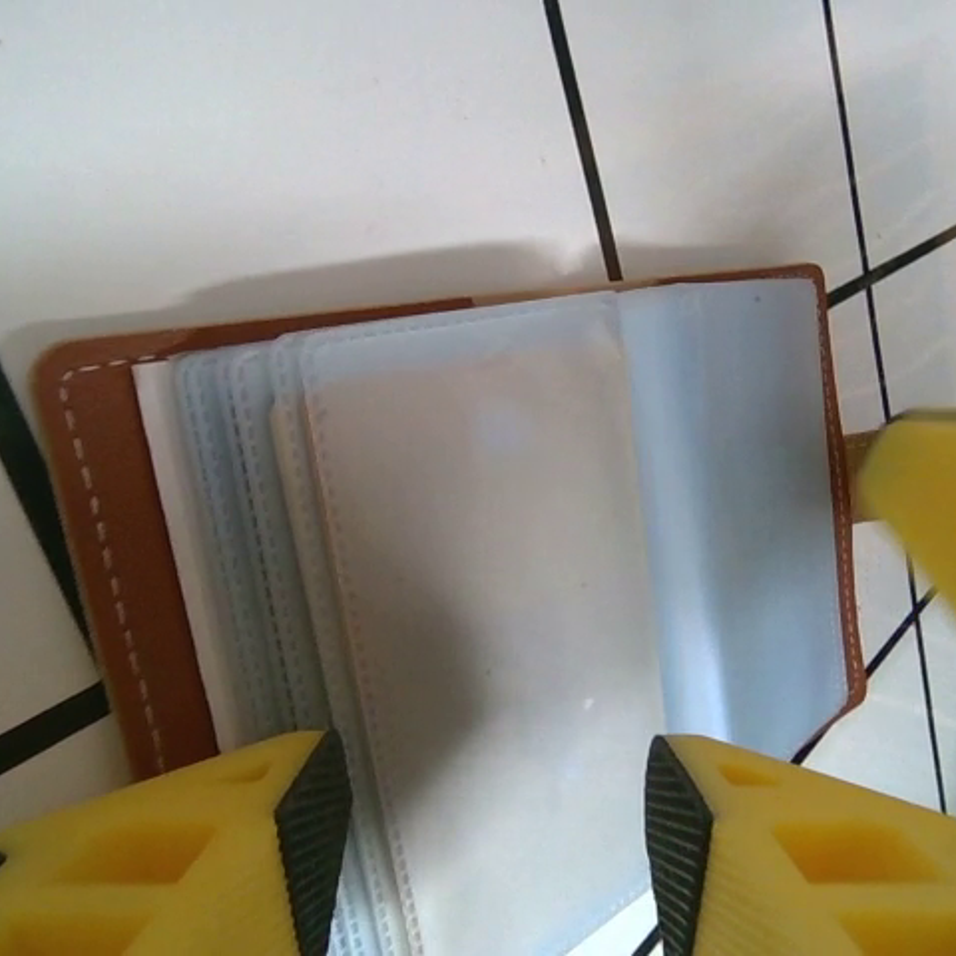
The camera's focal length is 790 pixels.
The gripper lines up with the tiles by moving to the left.
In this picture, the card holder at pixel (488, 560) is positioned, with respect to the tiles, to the right.
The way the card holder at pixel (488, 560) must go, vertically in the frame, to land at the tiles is up.
